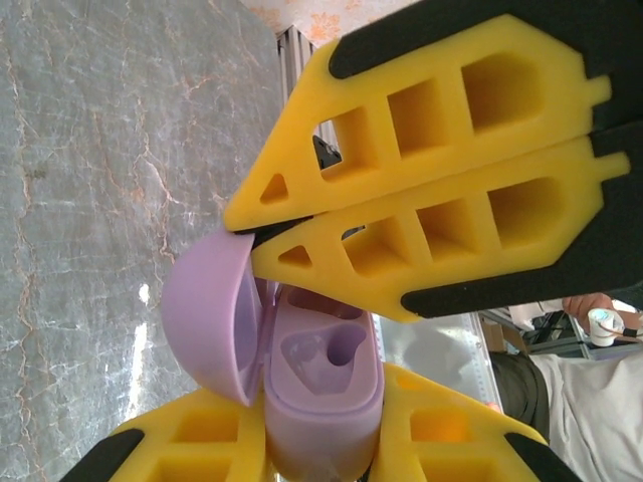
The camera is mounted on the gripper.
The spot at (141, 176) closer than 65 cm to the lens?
yes
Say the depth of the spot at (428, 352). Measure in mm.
605 mm
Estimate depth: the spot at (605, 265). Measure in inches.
2.4 in
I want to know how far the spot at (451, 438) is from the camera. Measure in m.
0.068 m
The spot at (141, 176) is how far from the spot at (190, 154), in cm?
6.0 cm
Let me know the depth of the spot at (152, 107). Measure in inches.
13.0 in
